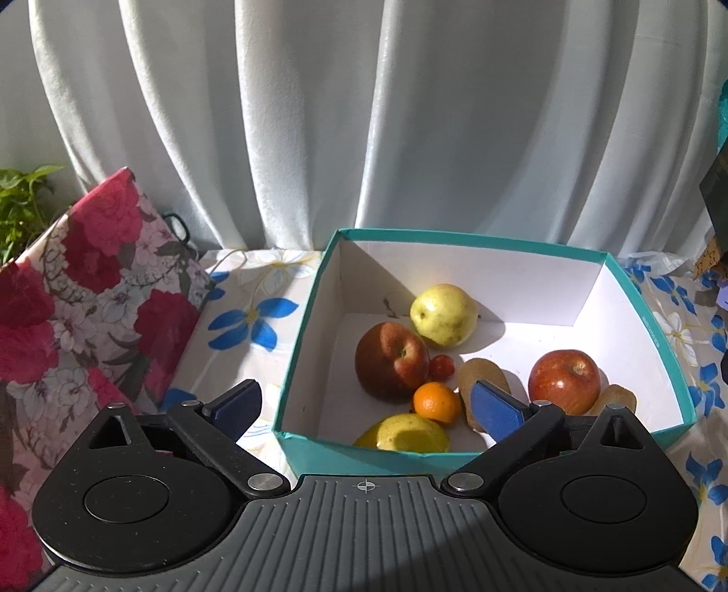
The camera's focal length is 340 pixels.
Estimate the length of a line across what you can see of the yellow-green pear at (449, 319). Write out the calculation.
True span ≈ 6.3 cm
Edge pixels: (421, 293), (468, 337)
Apparent span = √((468 − 421)² + (337 − 293)²) = 64 px
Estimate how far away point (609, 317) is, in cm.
28.3
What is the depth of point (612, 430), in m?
0.07
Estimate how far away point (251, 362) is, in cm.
33.0
